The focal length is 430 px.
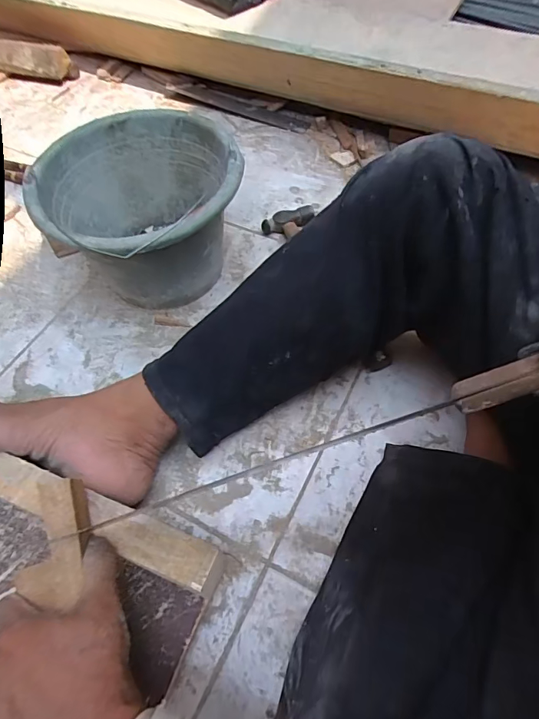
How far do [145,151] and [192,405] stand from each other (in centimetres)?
38.0

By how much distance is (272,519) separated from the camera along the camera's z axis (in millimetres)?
445

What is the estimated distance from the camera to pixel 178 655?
368 millimetres

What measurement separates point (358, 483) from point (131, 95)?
889 millimetres

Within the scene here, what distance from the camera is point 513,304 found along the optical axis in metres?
0.367

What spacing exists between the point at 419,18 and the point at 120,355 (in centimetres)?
77.2

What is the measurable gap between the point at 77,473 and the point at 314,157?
636 mm

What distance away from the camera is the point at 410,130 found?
73.9 centimetres

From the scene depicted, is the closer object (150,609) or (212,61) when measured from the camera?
(150,609)

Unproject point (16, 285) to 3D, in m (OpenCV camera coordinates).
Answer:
(-0.365, -0.107, 0.627)

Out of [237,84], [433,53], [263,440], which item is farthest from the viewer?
[237,84]

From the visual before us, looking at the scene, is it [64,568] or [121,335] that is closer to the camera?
[64,568]

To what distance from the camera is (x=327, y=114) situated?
78.6 centimetres

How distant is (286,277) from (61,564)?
0.994ft

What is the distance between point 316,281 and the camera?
402mm

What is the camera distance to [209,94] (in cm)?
86.7

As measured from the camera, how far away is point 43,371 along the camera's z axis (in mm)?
549

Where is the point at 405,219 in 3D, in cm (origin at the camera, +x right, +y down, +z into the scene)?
(11.6, -12.0, 37.1)

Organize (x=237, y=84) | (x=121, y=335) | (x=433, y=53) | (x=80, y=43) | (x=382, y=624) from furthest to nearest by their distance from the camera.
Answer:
(x=80, y=43)
(x=237, y=84)
(x=433, y=53)
(x=121, y=335)
(x=382, y=624)

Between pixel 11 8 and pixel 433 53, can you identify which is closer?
pixel 433 53

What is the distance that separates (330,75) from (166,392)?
1.912 ft

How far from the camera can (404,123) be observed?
72.3 cm

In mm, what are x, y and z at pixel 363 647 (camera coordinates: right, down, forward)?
(69, 213, 320)
